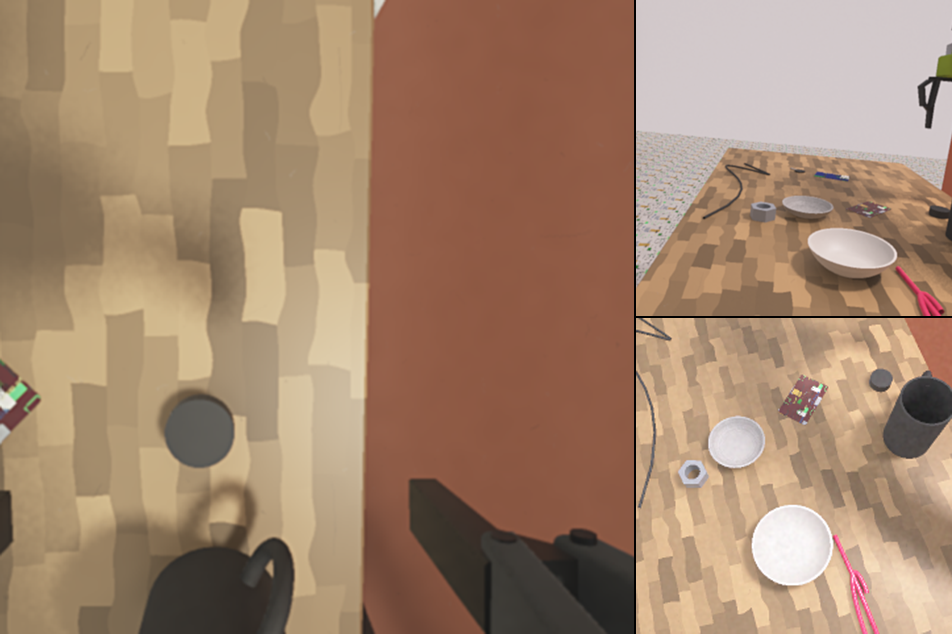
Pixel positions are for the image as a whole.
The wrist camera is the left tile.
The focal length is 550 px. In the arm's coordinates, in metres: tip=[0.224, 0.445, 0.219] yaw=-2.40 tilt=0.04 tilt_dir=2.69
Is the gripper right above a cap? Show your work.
Cap: pixel (200, 431)
Where the gripper would land: (225, 386)
Error right in the image ≈ -0.013 m
Error up in the image ≈ -0.022 m
Image right, in the arm's axes = (cos(yaw), sin(yaw)) = (cos(-2.40), sin(-2.40)) = (-0.737, -0.675)
Image up, in the arm's axes = (-sin(yaw), cos(yaw)) = (0.675, -0.737)
Move = error right × image right + error up × image up = -0.013 × (-0.737, -0.675) + (-0.022) × (0.675, -0.737) = (-0.005, 0.025) m
New position = tip + move = (0.224, 0.445) + (-0.005, 0.025) = (0.219, 0.470) m
Length of the move = √((-0.005)² + 0.025²) = 0.025 m
Lined up (within 0.02 m)? 0.025 ≥ 0.02, so no
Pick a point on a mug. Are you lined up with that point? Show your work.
Mug: pixel (219, 609)
Where the gripper would land: (225, 386)
Error right in the image ≈ -0.004 m
Error up in the image ≈ -0.094 m
Image right, in the arm's axes = (cos(yaw), sin(yaw)) = (cos(-2.40), sin(-2.40)) = (-0.737, -0.675)
Image up, in the arm's axes = (-sin(yaw), cos(yaw)) = (0.675, -0.737)
Move = error right × image right + error up × image up = -0.004 × (-0.737, -0.675) + (-0.094) × (0.675, -0.737) = (-0.061, 0.072) m
New position = tip + move = (0.224, 0.445) + (-0.061, 0.072) = (0.163, 0.517) m
Length of the move = √((-0.061)² + 0.072²) = 0.094 m
Lined up (within 0.02 m)? 0.094 ≥ 0.02, so no
